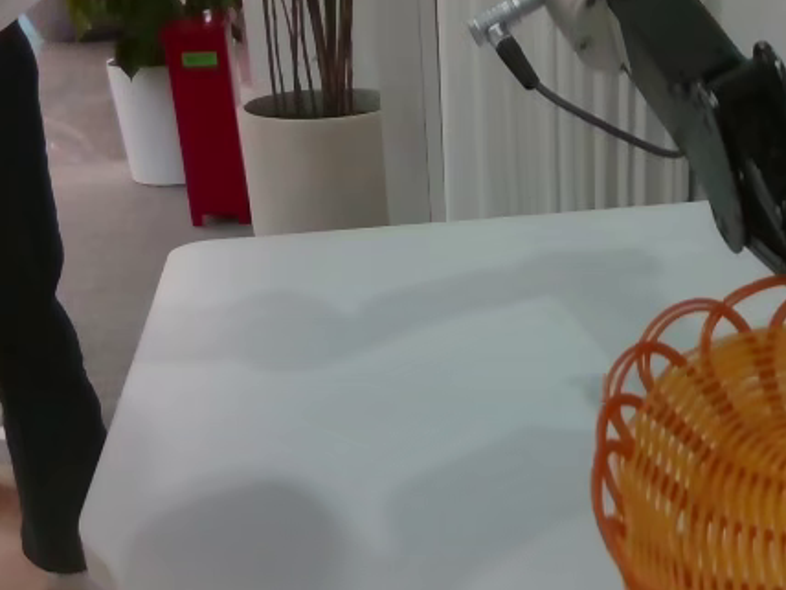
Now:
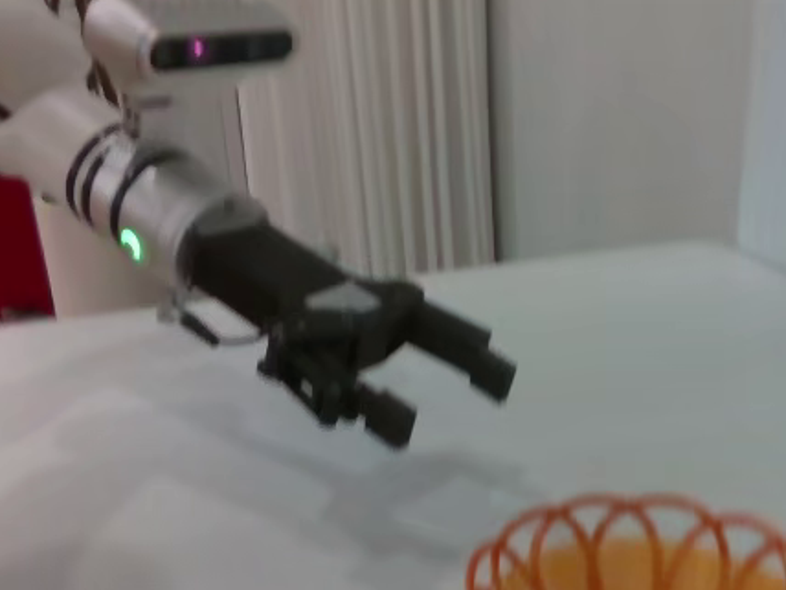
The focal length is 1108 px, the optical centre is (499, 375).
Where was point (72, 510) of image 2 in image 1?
[256, 430]
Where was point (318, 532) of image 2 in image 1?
[496, 476]
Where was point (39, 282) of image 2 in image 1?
[239, 191]
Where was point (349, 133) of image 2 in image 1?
[547, 54]
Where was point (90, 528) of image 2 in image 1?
[272, 450]
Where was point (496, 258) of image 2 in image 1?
[688, 192]
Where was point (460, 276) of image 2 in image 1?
[655, 212]
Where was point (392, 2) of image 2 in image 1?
out of view
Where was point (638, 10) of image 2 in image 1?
out of view
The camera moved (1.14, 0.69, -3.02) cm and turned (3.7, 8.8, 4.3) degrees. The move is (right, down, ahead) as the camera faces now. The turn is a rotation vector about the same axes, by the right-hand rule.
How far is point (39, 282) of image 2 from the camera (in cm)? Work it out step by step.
Match in image 1: (239, 191)
Lens distortion: small
Without the rotation = (239, 191) rotated by (-3.7, -8.8, -4.3) degrees = (43, 284)
Shift in x = 43 − 39 = 4 px, too small to triangulate
Depth by eye ≈ 288.3 cm
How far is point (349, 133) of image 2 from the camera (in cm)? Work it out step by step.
Match in image 1: (547, 54)
Lens distortion: small
Without the rotation = (547, 54) rotated by (-3.7, -8.8, -4.3) degrees = (356, 132)
Shift in x = 356 − 349 = 7 px, too small to triangulate
Depth by eye ≈ 161.7 cm
